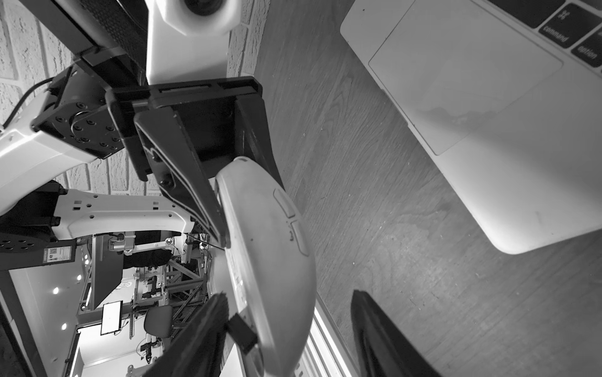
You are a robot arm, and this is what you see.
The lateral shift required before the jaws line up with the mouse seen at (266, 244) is 1cm to the left.
